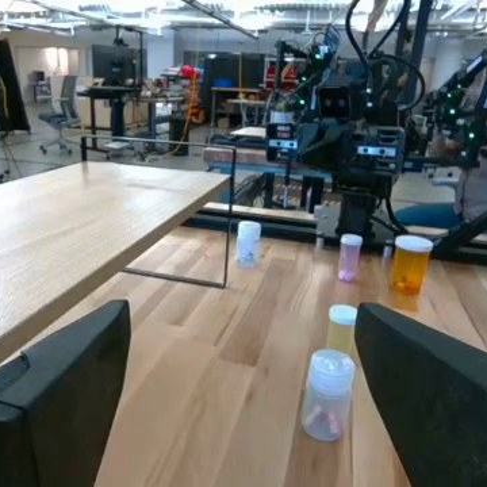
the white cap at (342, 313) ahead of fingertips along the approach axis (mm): 250
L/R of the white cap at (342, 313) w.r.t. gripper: right
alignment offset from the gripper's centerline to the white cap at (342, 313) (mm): 105 to the right and 133 down
